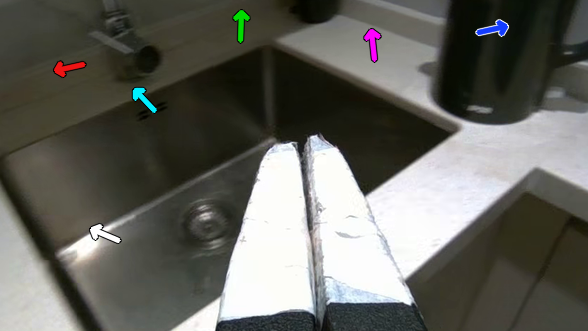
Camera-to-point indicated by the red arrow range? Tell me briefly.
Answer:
Close to 66.4 centimetres.
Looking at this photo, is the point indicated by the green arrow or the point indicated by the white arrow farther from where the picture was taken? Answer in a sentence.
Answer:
I think the point indicated by the green arrow.
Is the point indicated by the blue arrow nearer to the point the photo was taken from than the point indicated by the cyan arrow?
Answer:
yes
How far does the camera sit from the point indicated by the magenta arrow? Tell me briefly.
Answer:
Somewhere near 83.6 centimetres.
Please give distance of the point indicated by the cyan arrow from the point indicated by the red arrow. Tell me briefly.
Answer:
Roughly 13.4 centimetres in a straight line.
